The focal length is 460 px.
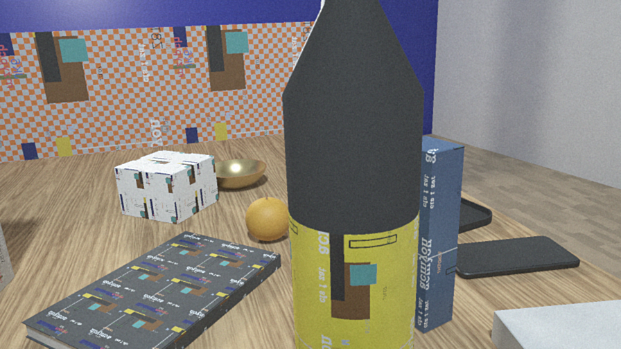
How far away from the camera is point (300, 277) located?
0.998 feet

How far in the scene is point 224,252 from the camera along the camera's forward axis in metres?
0.552

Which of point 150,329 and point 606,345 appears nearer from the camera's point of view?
point 606,345

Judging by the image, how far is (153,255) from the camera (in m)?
0.552

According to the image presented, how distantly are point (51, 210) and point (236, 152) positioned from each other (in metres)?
0.401

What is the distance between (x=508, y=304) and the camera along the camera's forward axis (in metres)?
0.462

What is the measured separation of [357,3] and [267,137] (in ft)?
3.021

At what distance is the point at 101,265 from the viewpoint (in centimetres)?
56.7

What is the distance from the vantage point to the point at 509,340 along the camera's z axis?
0.379 metres

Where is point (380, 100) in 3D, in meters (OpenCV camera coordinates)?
(0.038, -0.040, 0.250)

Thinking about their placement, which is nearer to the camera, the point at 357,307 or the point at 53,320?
the point at 357,307

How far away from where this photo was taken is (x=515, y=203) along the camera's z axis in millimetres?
2426

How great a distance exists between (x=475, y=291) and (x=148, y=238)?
42.4cm

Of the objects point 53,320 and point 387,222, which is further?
point 53,320

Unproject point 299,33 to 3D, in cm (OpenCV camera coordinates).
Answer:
(-2.8, -34.5, 113.3)

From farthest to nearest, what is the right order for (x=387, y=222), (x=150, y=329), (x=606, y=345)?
(x=150, y=329)
(x=606, y=345)
(x=387, y=222)

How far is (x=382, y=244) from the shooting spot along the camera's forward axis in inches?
10.90

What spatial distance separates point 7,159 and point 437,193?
101.4cm

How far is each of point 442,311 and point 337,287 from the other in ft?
0.613

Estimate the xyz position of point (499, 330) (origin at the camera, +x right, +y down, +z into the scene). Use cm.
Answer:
(16.1, 13.4, 39.5)

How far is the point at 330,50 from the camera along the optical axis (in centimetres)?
25.7

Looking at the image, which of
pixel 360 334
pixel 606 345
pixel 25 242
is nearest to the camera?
pixel 360 334

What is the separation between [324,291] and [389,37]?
15.8 cm
